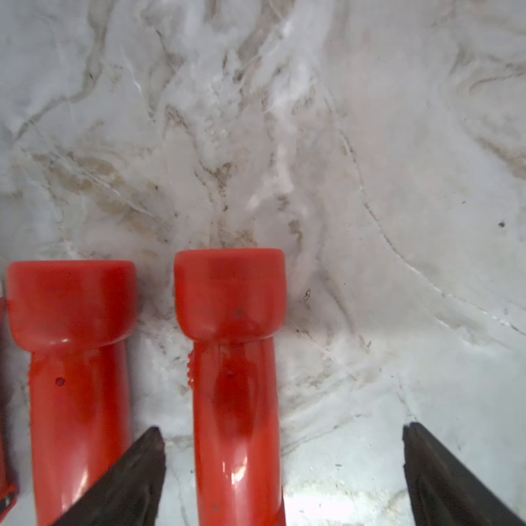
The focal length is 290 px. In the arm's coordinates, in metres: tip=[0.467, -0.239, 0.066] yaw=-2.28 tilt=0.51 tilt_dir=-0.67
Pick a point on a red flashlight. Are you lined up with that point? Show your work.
Red flashlight: pixel (233, 364)
Where the gripper would land: (285, 386)
Gap right in the image ≈ -0.020 m
Gap up in the image ≈ 0.019 m
Image right, in the arm's axes = (cos(yaw), sin(yaw)) = (cos(-2.28), sin(-2.28)) = (-0.651, -0.759)
Image up, in the arm's axes = (-sin(yaw), cos(yaw)) = (0.759, -0.651)
Move = gap right * image right + gap up * image up = -0.020 * (-0.651, -0.759) + 0.019 * (0.759, -0.651) = (0.027, 0.003) m
Goal = tip + move = (0.467, -0.239) + (0.027, 0.003) = (0.494, -0.236) m
Length of the move = sqrt(0.027^2 + 0.003^2) = 0.027 m
Lined up (within 0.02 m)? 0.027 >= 0.02, so no
